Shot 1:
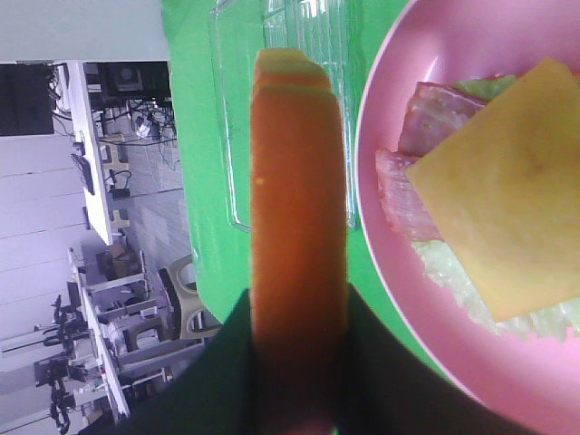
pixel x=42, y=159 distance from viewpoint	3355mm
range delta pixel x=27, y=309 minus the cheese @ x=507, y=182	3158mm
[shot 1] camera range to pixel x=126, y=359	2583mm
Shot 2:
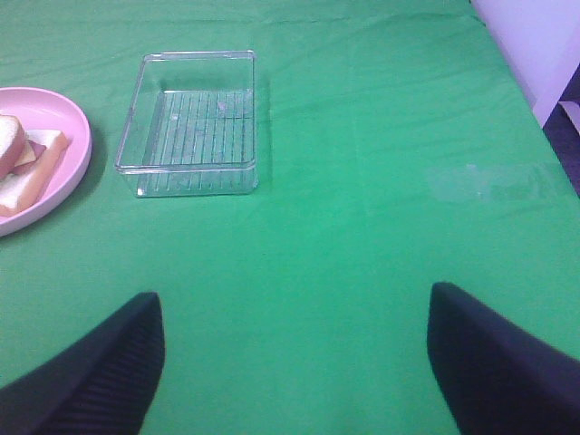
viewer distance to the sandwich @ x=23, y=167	445mm
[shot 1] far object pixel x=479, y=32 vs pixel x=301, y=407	Pixel x=479, y=32
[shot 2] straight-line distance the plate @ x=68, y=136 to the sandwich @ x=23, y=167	74mm
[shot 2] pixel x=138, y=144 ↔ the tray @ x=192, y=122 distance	69mm
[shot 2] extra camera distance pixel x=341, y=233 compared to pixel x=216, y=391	92mm
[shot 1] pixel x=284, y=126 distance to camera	81mm
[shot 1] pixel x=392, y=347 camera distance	86mm
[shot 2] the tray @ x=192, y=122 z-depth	533mm
